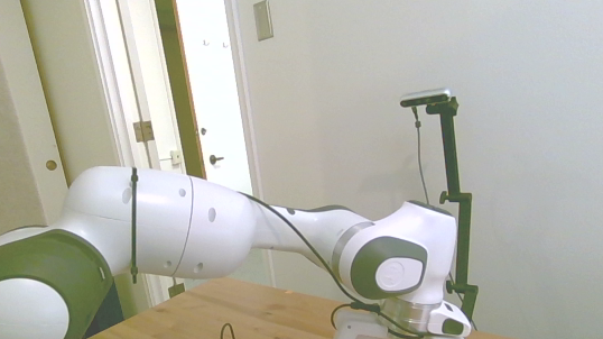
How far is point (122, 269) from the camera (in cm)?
42.6
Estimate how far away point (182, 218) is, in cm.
42.1
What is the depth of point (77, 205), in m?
0.40
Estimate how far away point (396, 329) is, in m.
0.61
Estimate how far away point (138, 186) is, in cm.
41.4
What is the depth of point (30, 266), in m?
0.33
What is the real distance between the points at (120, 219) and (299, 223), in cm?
27.2
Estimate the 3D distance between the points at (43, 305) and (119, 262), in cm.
9.1
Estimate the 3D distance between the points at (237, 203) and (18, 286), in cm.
20.8
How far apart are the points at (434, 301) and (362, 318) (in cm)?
10.4
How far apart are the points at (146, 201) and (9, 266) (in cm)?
12.5
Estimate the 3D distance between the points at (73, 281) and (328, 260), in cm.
33.0
